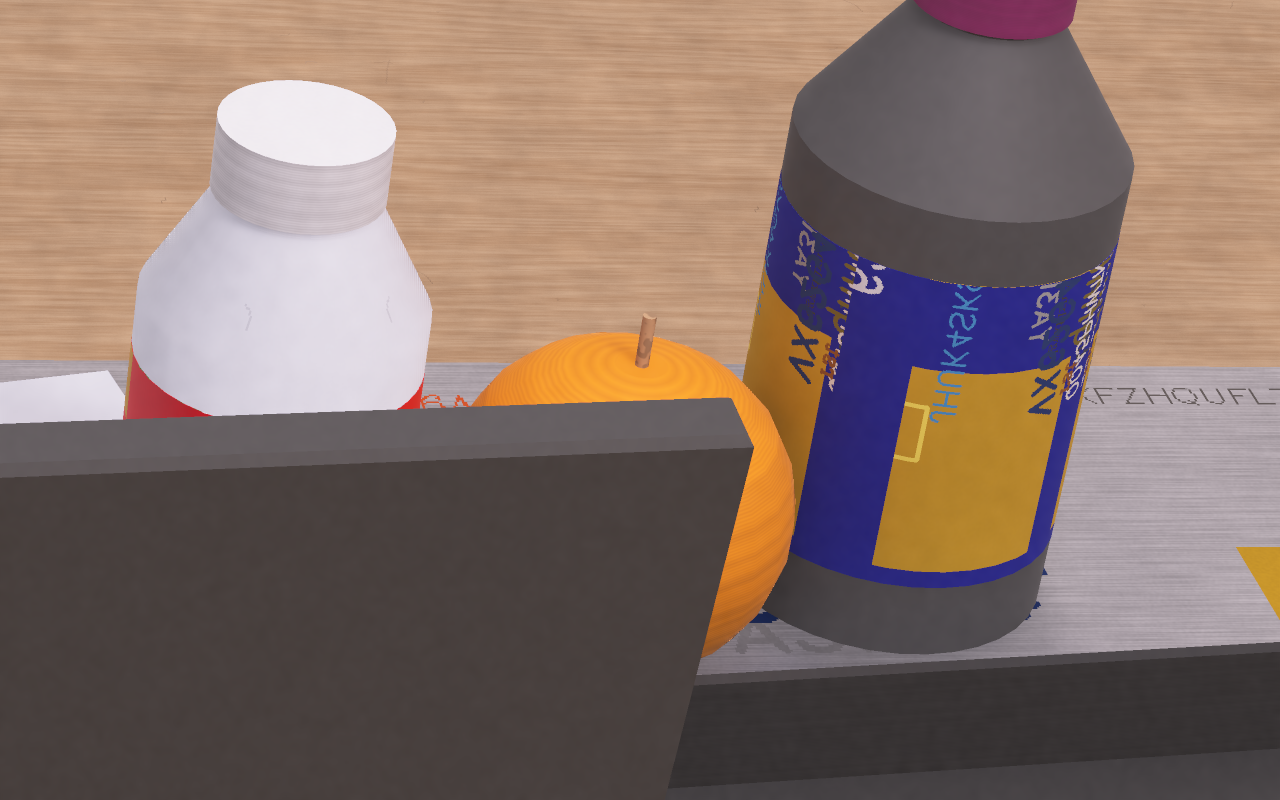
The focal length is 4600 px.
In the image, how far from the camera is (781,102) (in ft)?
10.222

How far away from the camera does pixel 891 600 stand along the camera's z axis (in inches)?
33.53

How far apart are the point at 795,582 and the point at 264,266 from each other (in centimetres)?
14.3

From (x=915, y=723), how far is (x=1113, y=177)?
4.12 inches

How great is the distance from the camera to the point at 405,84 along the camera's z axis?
3.058 metres

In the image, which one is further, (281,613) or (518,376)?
(518,376)

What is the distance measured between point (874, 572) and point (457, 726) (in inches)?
14.49

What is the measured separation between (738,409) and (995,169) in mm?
62

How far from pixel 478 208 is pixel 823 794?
83.80 inches

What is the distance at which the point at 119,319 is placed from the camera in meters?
2.743

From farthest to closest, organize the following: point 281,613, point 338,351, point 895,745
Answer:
point 895,745, point 338,351, point 281,613

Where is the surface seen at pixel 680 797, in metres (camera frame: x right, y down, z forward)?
(0.007, 0.069, 0.803)

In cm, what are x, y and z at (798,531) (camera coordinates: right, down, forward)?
(2.9, 2.4, 85.2)

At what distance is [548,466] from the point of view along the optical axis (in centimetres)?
46.6

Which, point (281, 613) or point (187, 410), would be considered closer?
point (281, 613)

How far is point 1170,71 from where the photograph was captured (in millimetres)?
3246

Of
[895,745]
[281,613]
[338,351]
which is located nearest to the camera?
[281,613]

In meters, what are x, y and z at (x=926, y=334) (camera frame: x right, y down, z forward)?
(0.051, -0.012, 0.823)

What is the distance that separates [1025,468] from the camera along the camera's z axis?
84.5 cm

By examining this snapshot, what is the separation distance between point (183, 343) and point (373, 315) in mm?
32

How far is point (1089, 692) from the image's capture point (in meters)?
0.822

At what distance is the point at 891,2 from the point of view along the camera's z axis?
10.749 ft

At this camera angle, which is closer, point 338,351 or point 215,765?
point 215,765
